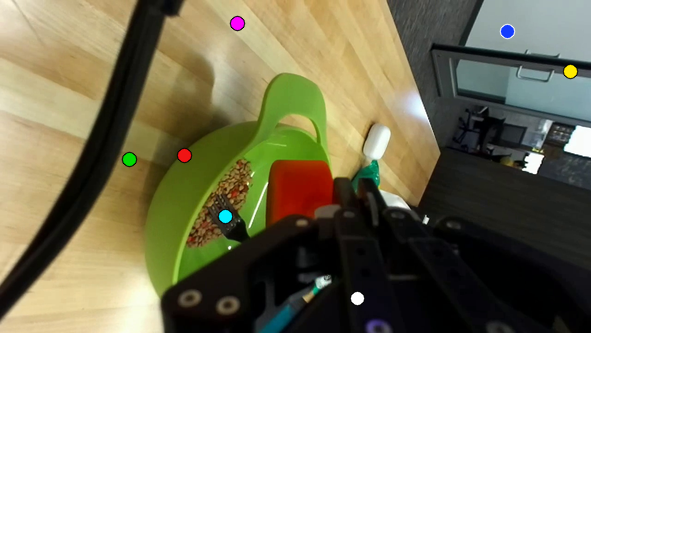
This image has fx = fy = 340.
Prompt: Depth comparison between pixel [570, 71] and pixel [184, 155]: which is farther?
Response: pixel [570, 71]

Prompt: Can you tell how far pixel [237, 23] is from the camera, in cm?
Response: 29.8 centimetres, roughly.

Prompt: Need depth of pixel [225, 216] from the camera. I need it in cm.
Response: Maybe 33.3 centimetres.

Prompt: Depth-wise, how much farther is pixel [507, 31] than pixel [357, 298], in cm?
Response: It's 366.2 centimetres farther away.

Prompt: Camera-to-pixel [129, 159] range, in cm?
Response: Approximately 26.1 centimetres.

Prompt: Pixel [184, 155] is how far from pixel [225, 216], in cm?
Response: Looks like 9.9 centimetres.

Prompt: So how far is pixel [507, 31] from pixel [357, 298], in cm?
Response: ~459.0 centimetres

